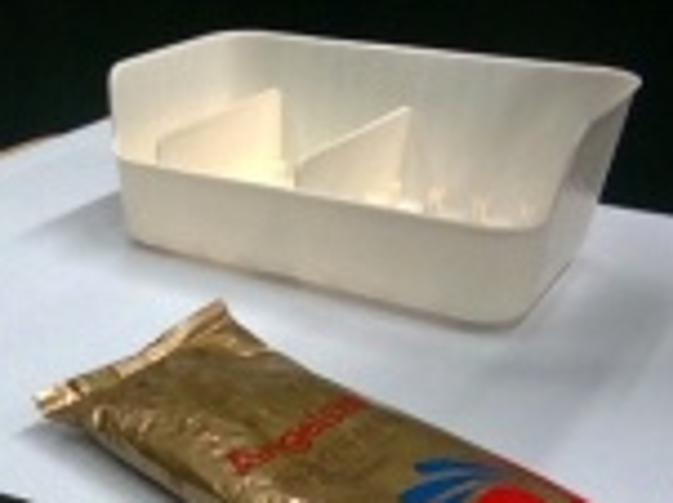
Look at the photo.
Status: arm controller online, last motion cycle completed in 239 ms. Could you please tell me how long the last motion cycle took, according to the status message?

239 ms

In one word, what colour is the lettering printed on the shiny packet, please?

Red

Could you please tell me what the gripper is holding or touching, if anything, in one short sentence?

No gripper is visible, and nothing in view appears to be held.

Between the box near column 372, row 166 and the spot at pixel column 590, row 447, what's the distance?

218mm.

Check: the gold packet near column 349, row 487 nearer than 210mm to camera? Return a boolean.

False

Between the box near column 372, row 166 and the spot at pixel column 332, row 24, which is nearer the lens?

The box near column 372, row 166.

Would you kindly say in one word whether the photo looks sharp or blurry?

Blurry

